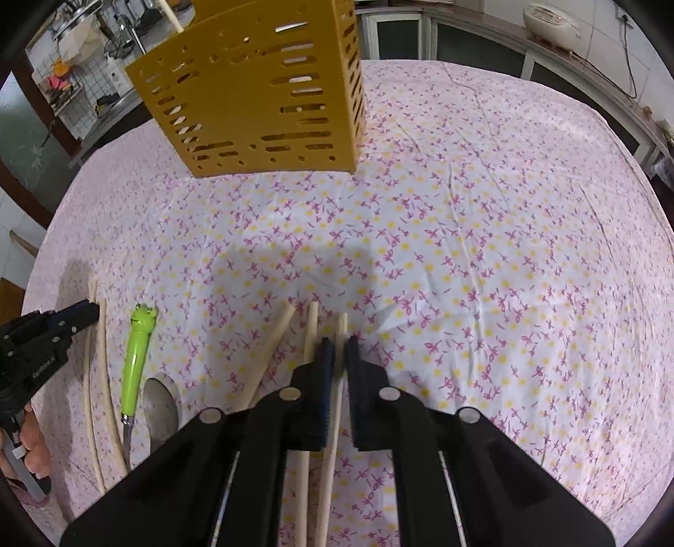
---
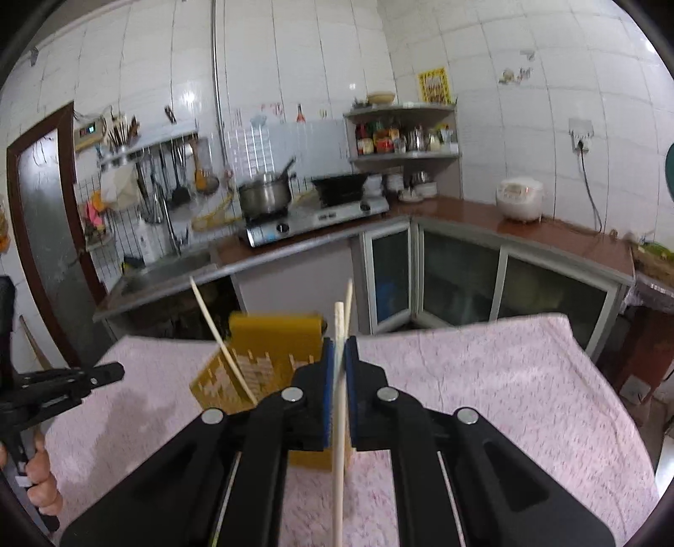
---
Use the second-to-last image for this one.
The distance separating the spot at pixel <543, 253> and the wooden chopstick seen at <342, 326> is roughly fourteen centimetres.
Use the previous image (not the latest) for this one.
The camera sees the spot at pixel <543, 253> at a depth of thirteen centimetres.
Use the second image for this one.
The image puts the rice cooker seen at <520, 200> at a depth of ninety centimetres.
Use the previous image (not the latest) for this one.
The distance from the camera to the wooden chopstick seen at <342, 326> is thirteen centimetres.
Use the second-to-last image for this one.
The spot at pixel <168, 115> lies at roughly thirteen centimetres from the camera.
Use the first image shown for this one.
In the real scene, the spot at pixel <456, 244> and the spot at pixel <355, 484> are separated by fourteen centimetres, point to point.
